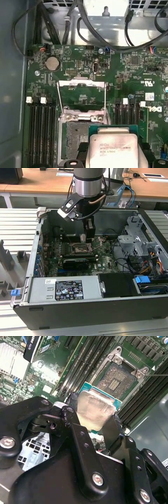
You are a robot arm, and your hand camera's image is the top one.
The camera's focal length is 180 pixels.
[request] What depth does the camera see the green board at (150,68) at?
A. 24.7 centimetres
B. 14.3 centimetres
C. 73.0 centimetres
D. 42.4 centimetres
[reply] A
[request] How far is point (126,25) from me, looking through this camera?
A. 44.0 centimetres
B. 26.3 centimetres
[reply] B
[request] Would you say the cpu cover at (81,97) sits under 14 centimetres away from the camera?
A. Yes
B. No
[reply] B
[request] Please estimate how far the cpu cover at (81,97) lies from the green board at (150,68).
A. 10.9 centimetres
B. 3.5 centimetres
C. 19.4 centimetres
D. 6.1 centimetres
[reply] A
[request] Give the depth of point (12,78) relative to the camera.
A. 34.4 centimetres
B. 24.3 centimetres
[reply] B
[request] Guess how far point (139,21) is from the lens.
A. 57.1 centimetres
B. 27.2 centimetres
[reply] B
